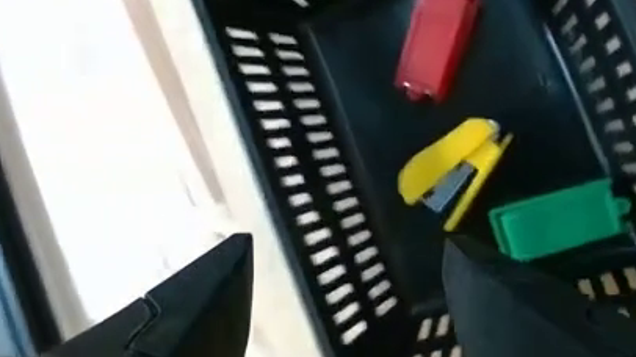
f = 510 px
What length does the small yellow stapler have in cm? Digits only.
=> 4
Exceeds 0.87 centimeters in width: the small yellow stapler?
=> Yep.
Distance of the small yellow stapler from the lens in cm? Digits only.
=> 17
